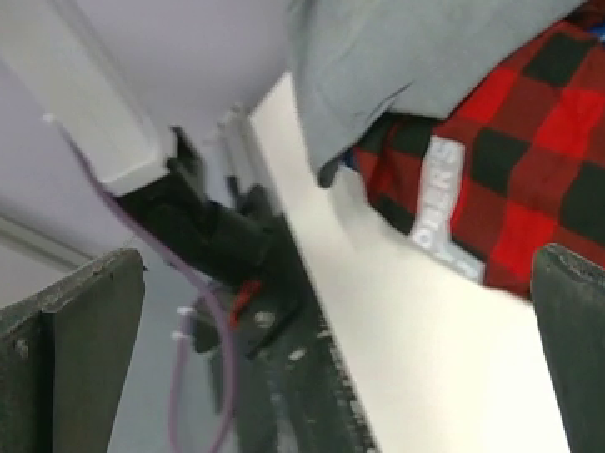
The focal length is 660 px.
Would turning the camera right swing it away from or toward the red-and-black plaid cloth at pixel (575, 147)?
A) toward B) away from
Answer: A
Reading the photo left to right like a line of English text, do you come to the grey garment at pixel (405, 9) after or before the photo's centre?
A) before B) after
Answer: B
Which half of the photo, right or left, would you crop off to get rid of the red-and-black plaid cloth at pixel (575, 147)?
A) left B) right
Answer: B
